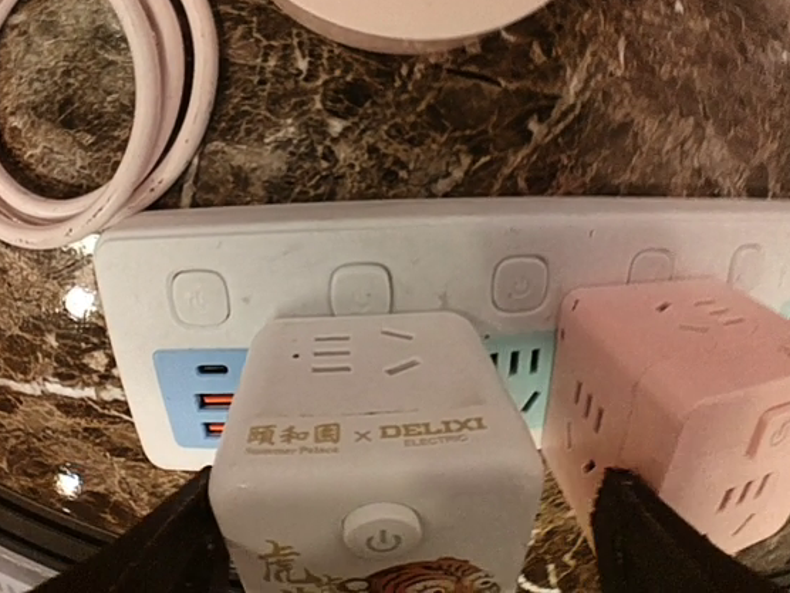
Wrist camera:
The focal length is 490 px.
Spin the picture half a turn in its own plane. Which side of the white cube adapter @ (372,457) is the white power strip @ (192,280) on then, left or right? right
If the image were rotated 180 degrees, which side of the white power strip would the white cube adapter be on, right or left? left
